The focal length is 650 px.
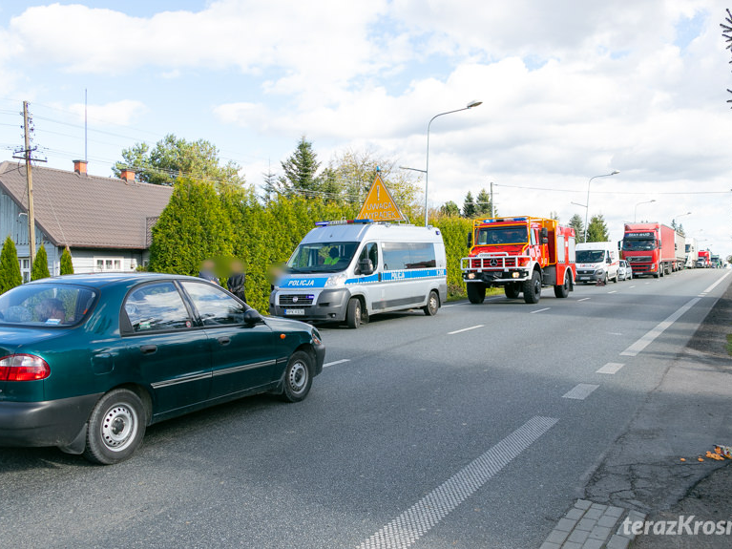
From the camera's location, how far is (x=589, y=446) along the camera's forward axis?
5633mm

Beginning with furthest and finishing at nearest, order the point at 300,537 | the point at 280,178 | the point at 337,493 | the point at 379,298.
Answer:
the point at 280,178 → the point at 379,298 → the point at 337,493 → the point at 300,537

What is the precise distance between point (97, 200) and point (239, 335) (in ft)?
112

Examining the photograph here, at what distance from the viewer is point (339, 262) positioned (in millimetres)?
15262

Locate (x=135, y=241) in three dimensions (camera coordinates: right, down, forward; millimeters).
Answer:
(-12689, -1836, 35867)

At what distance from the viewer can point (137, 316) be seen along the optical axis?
554 cm

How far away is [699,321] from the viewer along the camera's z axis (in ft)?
54.2

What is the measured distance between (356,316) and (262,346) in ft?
27.7

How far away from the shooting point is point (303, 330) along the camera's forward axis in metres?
7.45

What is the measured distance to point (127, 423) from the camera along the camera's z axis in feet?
17.3

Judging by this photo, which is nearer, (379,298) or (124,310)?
(124,310)

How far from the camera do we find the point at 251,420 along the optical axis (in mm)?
6582

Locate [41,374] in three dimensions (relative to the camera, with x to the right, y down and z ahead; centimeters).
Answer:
(-231, 71, 466)

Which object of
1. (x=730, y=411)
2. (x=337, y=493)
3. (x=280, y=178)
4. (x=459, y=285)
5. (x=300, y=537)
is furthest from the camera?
(x=280, y=178)

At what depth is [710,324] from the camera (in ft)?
51.6

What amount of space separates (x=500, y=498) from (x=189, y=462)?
2471mm

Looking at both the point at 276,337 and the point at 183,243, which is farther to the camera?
the point at 183,243

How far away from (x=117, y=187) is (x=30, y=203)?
1219 centimetres

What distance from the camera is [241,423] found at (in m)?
6.47

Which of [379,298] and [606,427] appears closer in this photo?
[606,427]

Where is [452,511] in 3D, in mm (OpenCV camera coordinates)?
(562, 1532, 4191)

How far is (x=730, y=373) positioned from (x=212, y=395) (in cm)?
736

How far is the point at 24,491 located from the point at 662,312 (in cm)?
1814
